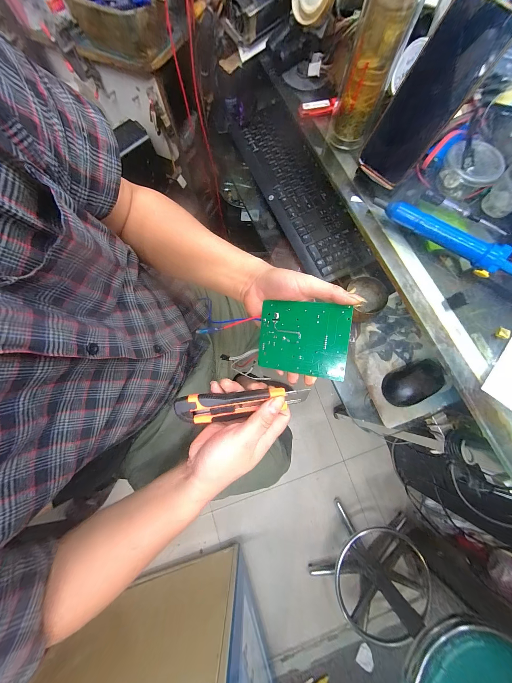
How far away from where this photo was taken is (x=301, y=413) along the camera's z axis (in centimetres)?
110.9

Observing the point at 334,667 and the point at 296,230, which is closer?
the point at 296,230

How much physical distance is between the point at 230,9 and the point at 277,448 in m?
0.837

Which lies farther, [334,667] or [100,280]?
[334,667]

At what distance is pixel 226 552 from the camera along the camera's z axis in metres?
0.928

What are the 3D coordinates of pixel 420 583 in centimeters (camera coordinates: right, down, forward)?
(73.2, 107.5, 101.2)

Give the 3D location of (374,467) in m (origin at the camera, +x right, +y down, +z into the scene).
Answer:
(0.569, 0.605, 1.090)

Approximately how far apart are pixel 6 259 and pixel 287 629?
5.388ft

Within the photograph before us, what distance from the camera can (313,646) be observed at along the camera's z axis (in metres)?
1.026

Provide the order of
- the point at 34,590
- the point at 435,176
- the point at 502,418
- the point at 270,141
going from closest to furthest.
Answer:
the point at 34,590 < the point at 502,418 < the point at 435,176 < the point at 270,141

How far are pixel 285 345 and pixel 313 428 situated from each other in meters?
0.935

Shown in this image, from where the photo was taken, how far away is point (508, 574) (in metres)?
0.720

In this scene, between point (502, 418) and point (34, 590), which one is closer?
point (34, 590)

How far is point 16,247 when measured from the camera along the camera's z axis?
180mm

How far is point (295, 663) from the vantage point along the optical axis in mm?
1009

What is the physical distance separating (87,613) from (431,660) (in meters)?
0.754

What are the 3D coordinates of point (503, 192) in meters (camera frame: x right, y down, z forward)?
(0.383, -0.231, 0.351)

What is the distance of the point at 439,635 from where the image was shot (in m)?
0.520

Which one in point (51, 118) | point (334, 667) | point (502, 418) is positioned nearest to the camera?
point (51, 118)

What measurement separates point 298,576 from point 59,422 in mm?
1360

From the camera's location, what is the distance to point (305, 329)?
28.9 centimetres

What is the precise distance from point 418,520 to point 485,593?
0.983 ft

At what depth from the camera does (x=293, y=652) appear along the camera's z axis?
1.016 metres
